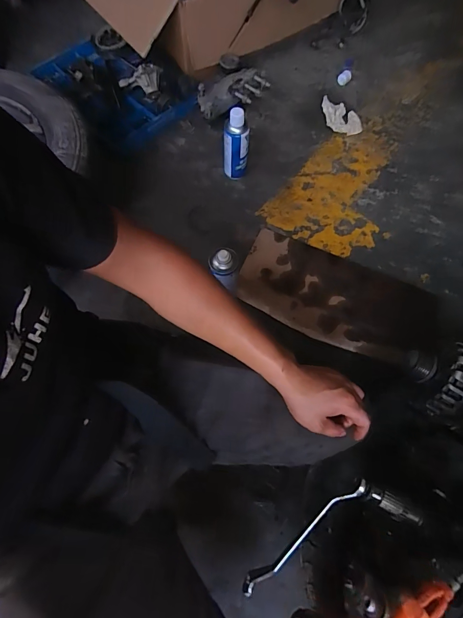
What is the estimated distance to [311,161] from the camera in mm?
1058

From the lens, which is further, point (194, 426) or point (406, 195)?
point (406, 195)

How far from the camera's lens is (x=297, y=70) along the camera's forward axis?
1.236 meters

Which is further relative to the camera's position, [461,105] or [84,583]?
[461,105]

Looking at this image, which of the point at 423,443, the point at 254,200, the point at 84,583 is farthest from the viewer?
the point at 254,200

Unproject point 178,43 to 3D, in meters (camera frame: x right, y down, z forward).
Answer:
(-0.160, -0.800, 1.050)

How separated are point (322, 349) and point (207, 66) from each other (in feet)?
3.113

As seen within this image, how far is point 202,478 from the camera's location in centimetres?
72.4

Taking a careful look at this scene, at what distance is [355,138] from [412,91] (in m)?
0.323

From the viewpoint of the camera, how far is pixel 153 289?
0.403 m

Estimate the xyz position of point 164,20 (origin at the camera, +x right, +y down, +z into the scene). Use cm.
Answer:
(-19.5, -83.6, 100.8)

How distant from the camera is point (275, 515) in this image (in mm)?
697

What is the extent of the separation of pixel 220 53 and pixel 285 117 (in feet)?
0.898

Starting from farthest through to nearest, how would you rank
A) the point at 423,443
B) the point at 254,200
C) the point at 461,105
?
1. the point at 461,105
2. the point at 254,200
3. the point at 423,443

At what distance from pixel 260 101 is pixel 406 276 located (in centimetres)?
69.9

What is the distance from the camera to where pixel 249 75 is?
1.032m

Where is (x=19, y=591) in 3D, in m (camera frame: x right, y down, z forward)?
(-0.232, 0.309, 0.380)

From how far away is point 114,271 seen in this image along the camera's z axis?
37.5 centimetres

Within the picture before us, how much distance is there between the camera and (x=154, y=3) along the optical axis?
3.295ft

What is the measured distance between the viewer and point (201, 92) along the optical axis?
3.471ft

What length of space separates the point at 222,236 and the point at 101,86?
654 millimetres

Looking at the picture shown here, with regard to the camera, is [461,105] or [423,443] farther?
[461,105]

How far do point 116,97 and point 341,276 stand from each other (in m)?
0.872
